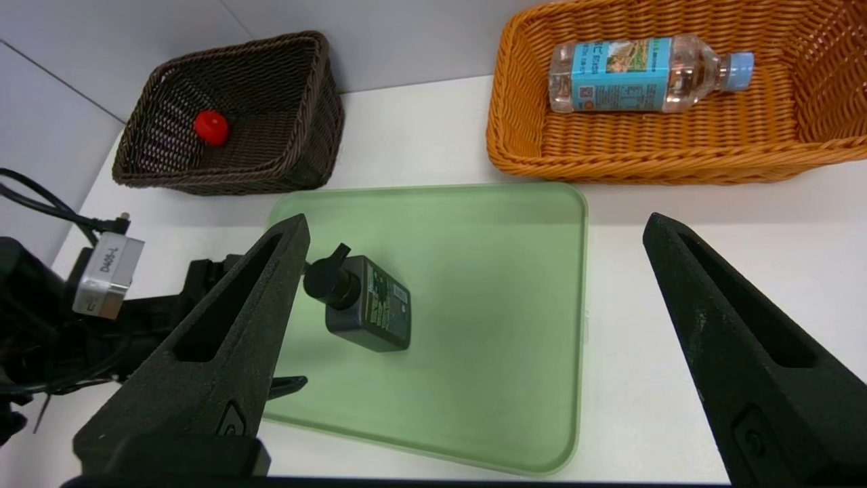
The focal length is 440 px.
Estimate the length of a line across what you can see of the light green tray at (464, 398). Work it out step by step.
True span ≈ 27.3 cm
Edge pixels: (423, 452), (428, 187)
Apparent span = √((428 − 423)² + (452 − 187)²) = 265 px
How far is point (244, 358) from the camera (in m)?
0.078
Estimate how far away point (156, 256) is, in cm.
62.1
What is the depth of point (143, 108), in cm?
58.6
